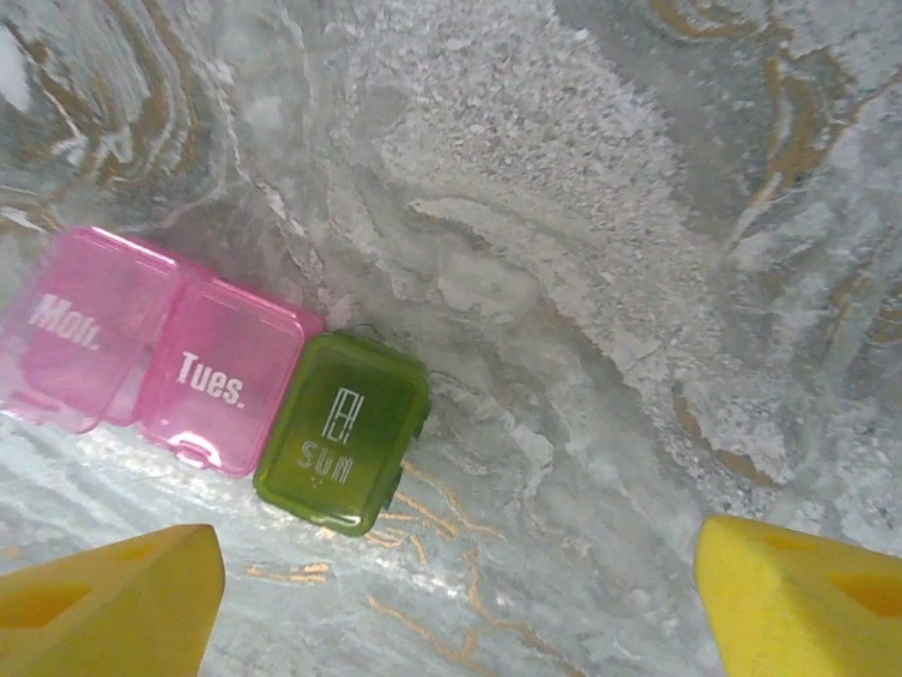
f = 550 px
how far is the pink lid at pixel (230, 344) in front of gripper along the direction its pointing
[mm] Roughly 38 mm.
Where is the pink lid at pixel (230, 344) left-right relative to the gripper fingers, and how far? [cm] 4.9 cm left to line up with the pink lid at pixel (230, 344).
